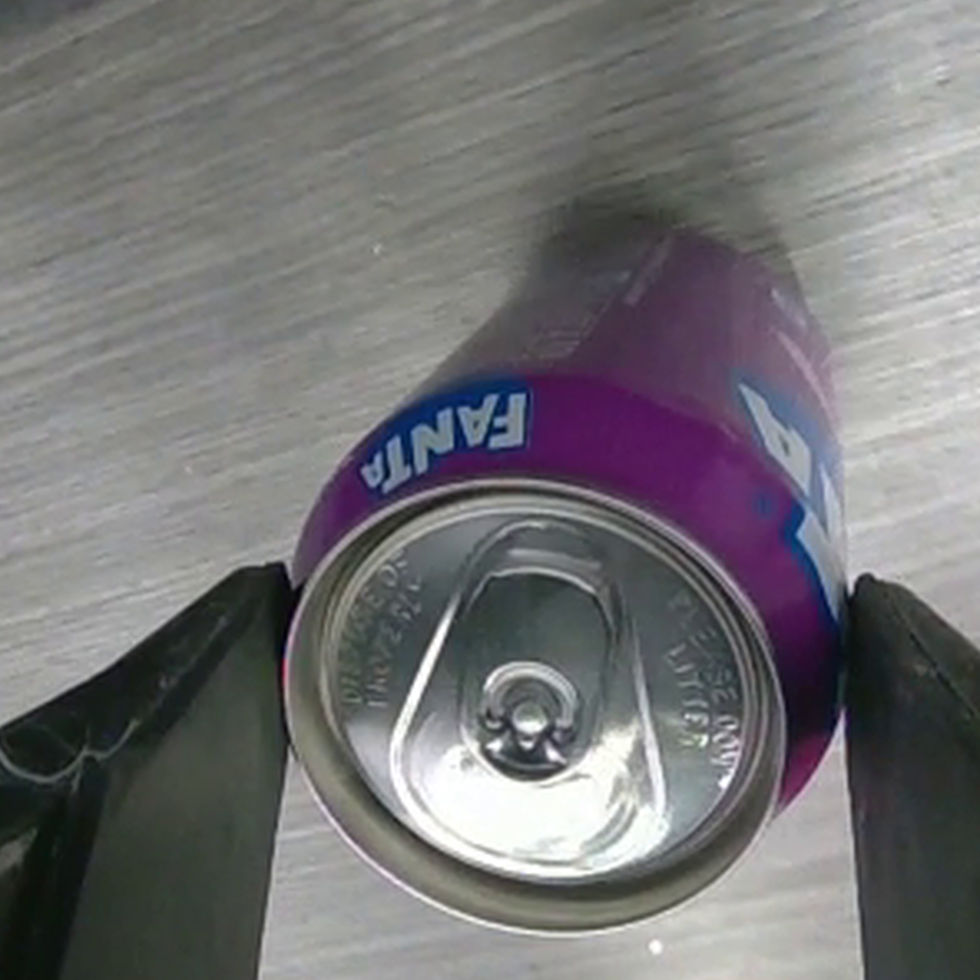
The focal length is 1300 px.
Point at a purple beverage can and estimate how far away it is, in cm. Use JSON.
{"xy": [567, 643], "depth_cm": 13.1}
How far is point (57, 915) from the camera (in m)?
0.08
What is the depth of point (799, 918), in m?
0.29
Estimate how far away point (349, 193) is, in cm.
24.5
